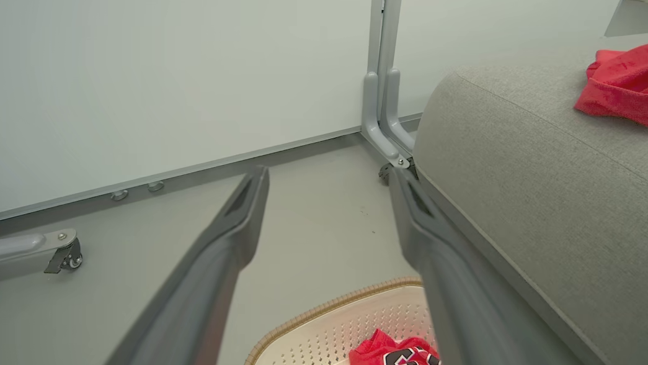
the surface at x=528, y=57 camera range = 20.5 in
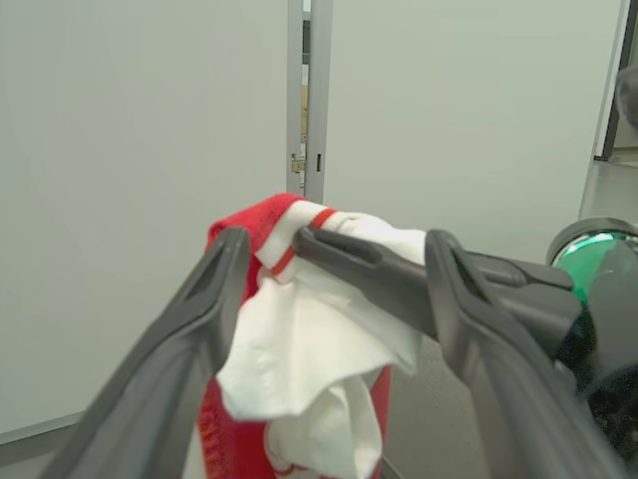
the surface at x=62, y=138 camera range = 25.1 in
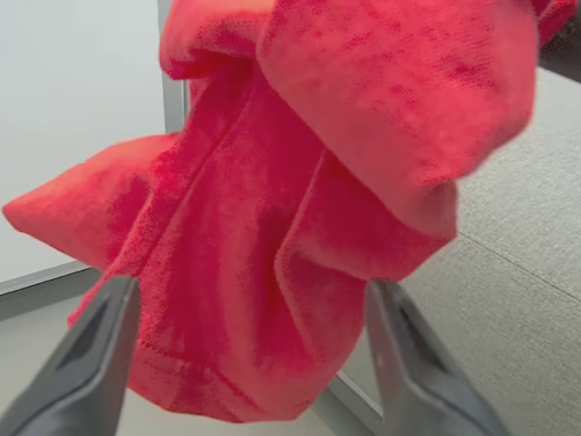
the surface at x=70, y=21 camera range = 28.3 in
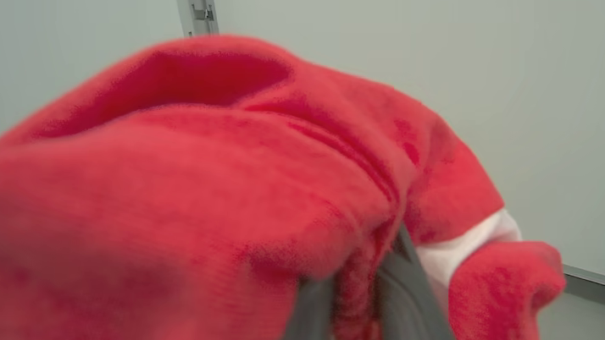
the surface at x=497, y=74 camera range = 25.5 in
